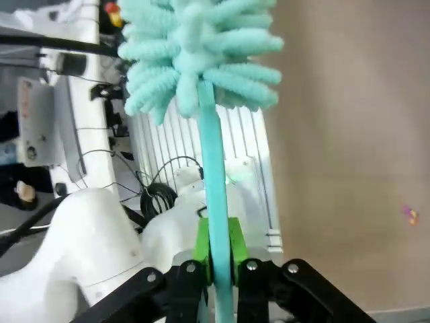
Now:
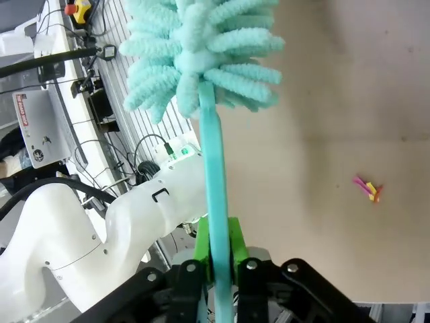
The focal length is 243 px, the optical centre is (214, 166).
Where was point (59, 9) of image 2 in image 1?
[97, 5]
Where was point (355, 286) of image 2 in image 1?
[387, 296]
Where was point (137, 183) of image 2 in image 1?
[142, 204]
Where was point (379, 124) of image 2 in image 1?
[425, 169]
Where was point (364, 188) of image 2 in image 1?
[408, 214]
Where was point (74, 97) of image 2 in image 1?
[91, 99]
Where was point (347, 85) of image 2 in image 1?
[409, 141]
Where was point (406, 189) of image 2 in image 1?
out of view
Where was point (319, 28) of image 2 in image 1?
[398, 98]
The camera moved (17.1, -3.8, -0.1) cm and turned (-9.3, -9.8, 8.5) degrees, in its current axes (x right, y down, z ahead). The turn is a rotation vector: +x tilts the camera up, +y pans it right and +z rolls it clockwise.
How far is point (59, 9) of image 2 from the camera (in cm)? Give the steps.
Match in image 1: (97, 5)
Lens distortion: too large to triangulate
Depth by eye ≈ 63.8 cm
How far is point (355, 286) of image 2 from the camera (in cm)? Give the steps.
Match in image 1: (387, 296)
Lens distortion: too large to triangulate
Depth by eye ≈ 26.2 cm
